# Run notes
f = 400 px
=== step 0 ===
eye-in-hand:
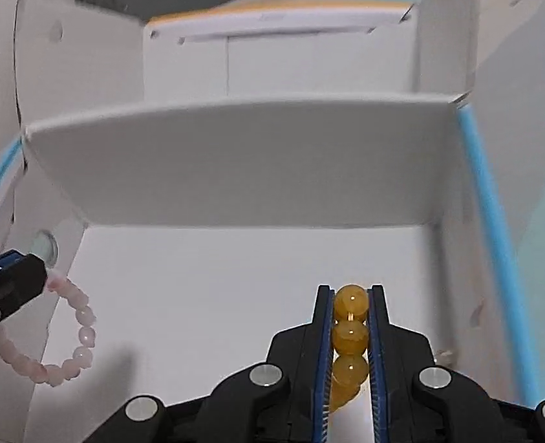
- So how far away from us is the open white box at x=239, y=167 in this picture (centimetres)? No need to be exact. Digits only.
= 28
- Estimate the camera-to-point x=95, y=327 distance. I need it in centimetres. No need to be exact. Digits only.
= 30
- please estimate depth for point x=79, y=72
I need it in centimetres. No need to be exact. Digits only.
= 35
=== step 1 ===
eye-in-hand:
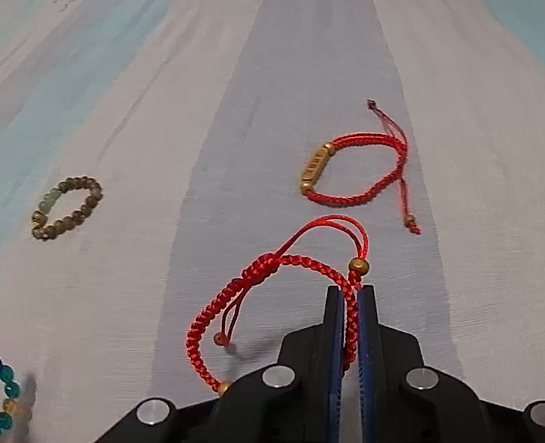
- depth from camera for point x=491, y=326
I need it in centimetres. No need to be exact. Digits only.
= 16
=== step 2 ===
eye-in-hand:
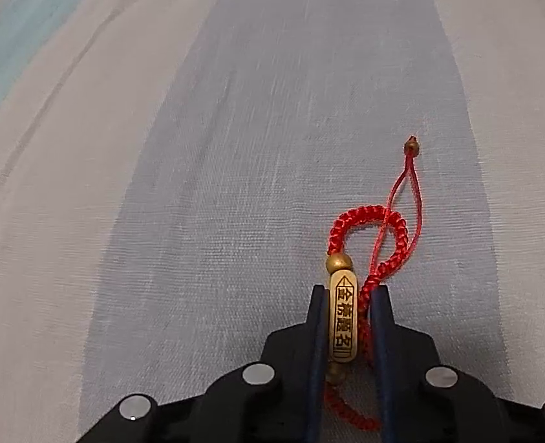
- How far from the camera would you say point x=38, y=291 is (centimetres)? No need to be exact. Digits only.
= 15
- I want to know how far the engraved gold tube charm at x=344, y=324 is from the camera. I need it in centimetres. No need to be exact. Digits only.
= 11
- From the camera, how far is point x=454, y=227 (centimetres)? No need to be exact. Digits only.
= 13
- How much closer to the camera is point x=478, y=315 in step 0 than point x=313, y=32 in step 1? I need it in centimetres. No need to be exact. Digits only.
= 21
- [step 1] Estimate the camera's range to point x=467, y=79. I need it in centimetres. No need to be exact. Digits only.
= 28
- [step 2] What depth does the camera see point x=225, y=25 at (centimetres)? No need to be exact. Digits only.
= 22
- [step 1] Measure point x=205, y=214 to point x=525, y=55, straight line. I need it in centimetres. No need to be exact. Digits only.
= 32
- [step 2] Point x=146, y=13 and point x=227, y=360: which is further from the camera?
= point x=146, y=13
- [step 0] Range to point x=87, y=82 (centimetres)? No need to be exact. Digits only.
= 36
